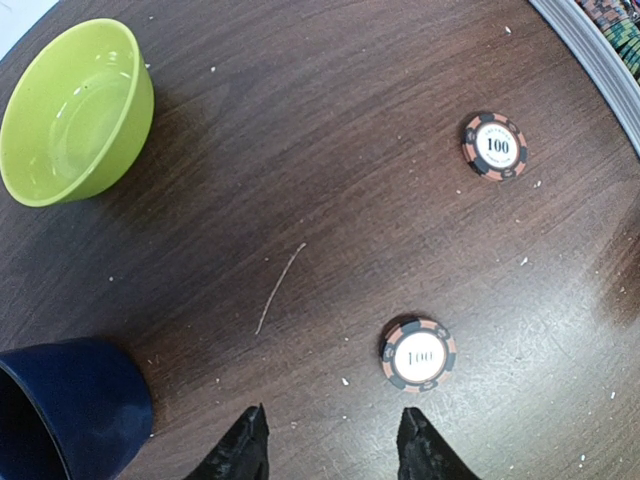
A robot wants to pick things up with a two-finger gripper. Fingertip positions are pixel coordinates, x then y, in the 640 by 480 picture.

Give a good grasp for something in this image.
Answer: [[460, 106], [524, 192]]

